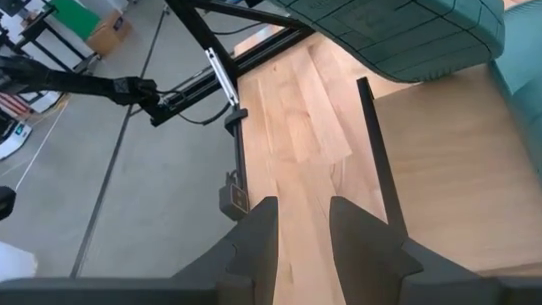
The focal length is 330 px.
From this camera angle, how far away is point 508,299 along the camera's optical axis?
0.036 metres

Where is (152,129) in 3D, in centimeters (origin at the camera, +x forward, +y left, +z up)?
(302.9, 109.8, 21.3)

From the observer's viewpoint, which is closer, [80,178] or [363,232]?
[363,232]

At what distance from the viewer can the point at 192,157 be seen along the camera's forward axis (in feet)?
7.899

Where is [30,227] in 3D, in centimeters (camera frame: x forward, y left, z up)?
(309.6, 227.9, -71.1)

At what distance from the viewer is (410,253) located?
6.7 cm

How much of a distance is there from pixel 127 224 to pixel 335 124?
213.4 centimetres

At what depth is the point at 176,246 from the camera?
6.257 feet

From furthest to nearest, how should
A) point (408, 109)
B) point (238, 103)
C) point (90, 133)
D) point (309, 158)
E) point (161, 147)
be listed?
point (90, 133) > point (161, 147) > point (238, 103) > point (309, 158) > point (408, 109)

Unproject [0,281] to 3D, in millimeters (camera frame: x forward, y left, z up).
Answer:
(2331, 1922, -918)

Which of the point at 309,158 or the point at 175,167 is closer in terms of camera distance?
the point at 309,158

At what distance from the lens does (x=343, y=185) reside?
0.489 meters

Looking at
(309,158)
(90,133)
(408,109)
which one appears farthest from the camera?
(90,133)

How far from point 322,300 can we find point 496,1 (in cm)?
35.9

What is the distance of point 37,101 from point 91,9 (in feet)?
6.212

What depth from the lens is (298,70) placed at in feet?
2.432

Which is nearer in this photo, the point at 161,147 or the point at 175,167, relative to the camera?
the point at 175,167

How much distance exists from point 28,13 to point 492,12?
21.182 feet

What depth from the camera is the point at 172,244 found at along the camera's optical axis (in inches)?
75.94

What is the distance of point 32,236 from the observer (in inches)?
116.34

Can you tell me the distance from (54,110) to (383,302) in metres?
6.344

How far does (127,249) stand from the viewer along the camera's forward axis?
2.130 metres

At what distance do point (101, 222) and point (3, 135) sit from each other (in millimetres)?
3746
